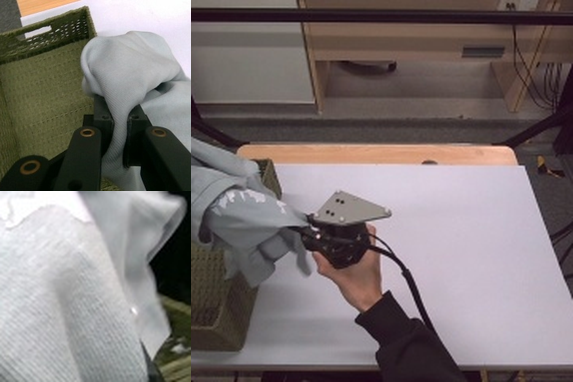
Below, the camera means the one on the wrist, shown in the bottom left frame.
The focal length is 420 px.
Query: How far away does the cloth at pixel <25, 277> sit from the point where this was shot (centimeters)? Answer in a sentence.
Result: The range from the camera to the cloth at pixel <25, 277> is 7 cm.
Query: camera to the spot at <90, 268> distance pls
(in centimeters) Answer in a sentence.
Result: In camera coordinates, the spot at <90, 268> has a depth of 8 cm.
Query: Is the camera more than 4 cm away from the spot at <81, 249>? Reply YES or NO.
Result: YES
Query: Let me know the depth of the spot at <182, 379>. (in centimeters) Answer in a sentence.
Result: The camera is separated from the spot at <182, 379> by 33 cm.
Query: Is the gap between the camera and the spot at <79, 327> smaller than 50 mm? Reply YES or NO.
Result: NO
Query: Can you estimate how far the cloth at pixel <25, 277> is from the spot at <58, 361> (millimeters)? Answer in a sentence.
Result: distance from the spot at <58, 361> to the cloth at pixel <25, 277> is roughly 15 mm
